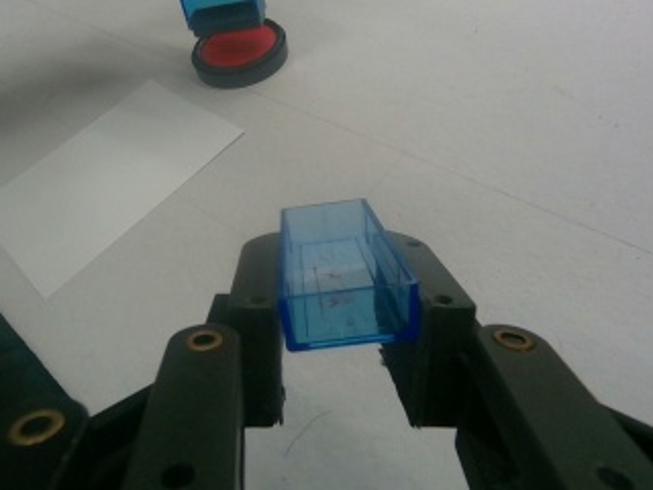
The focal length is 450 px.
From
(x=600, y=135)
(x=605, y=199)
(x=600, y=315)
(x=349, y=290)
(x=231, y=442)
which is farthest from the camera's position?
(x=600, y=135)

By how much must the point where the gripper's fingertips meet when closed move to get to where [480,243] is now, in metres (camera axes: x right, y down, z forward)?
(0.070, -0.007, 0.096)

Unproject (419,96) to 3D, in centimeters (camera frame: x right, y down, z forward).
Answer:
(5.5, -8.9, 27.1)

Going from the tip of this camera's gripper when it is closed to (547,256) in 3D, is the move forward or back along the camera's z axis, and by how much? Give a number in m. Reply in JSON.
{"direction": "forward", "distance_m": 0.089}

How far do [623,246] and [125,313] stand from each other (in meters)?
0.228

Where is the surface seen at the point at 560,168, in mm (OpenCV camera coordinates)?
(115, -38, 228)

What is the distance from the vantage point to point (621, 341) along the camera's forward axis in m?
0.177

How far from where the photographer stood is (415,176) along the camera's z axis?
23.6 centimetres

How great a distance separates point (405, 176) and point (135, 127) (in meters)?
0.183

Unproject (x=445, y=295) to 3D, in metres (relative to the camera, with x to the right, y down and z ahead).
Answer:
(0.021, 0.009, 0.079)

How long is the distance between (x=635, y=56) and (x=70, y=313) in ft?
1.121

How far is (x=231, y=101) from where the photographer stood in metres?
0.292

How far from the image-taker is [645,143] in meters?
0.231

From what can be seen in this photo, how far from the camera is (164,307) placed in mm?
209

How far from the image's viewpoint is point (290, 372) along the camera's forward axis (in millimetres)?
184

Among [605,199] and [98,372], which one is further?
[605,199]

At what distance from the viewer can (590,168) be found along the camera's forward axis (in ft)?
0.742

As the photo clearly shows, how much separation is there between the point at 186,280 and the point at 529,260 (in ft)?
0.521

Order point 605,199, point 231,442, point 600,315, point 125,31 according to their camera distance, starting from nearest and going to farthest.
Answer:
point 231,442, point 600,315, point 605,199, point 125,31

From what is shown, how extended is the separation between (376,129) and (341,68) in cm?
6.6

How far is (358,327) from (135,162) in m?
0.236

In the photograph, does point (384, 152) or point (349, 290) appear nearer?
point (349, 290)

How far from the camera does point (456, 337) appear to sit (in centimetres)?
7.7

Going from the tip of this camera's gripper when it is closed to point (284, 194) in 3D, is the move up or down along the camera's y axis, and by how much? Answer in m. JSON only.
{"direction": "up", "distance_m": 0.033}

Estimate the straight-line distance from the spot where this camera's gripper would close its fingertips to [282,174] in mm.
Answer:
145

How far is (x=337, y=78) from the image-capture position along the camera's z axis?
29.1 cm

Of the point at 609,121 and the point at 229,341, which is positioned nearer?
the point at 229,341
